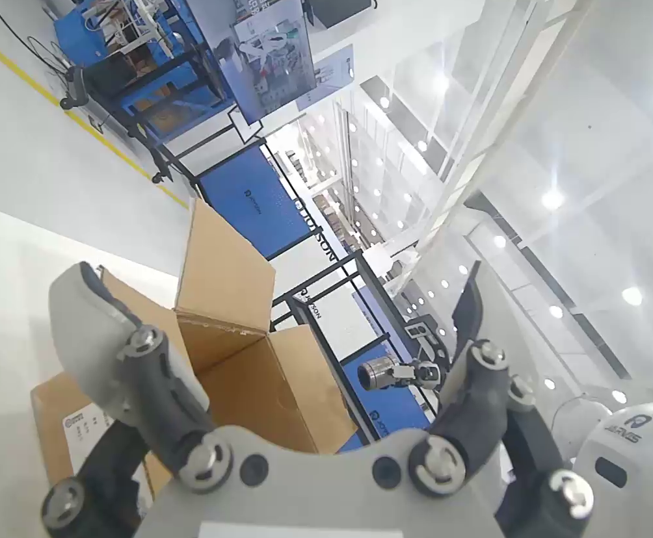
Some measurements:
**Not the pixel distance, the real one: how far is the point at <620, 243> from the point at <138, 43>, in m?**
6.10 meters

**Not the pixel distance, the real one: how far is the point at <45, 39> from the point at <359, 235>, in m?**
5.50 meters

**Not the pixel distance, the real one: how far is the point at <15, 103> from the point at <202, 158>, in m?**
2.28 meters

